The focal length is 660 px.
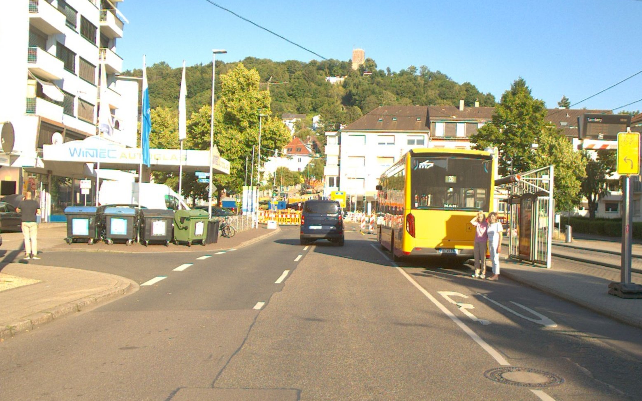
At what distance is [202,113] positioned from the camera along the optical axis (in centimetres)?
6063

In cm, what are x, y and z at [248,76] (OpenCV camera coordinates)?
(-670, -1101, 6236)

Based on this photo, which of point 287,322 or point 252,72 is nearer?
point 287,322

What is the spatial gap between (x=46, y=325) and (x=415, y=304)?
577cm

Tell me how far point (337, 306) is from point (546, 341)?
13.1ft

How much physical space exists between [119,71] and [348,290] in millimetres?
42812

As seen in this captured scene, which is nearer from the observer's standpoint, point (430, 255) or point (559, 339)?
point (559, 339)

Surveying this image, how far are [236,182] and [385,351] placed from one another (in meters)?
56.0

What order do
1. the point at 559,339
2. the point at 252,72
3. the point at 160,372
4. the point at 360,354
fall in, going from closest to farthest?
the point at 160,372, the point at 360,354, the point at 559,339, the point at 252,72

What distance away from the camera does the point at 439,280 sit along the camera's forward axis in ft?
51.0

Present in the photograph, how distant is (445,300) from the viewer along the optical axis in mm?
12009

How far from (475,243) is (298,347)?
395 inches

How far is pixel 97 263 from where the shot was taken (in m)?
19.0

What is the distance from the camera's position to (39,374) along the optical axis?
651cm

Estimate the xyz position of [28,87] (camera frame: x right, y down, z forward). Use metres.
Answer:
(-16.22, -6.00, 37.77)

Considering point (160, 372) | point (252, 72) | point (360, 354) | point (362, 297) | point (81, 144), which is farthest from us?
point (252, 72)

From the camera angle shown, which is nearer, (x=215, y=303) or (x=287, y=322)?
(x=287, y=322)

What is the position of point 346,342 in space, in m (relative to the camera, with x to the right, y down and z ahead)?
(0.31, 1.63, 7.97)

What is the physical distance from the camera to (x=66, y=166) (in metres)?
41.7

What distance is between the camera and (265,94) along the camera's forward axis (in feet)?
203

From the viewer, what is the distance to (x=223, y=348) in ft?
24.8

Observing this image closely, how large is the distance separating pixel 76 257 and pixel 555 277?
46.2 feet

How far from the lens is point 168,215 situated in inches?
1074
